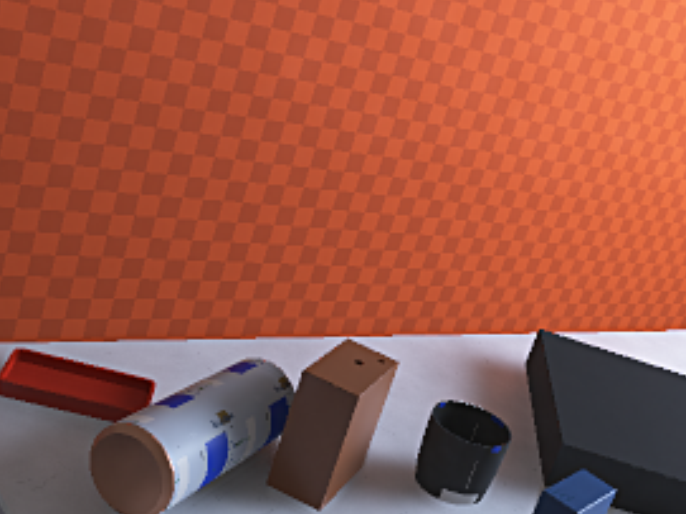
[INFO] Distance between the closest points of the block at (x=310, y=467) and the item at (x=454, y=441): 33 millimeters
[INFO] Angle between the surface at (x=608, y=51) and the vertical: 0 deg
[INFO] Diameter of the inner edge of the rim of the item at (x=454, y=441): 52 millimeters
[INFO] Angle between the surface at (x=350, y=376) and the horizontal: 1 deg
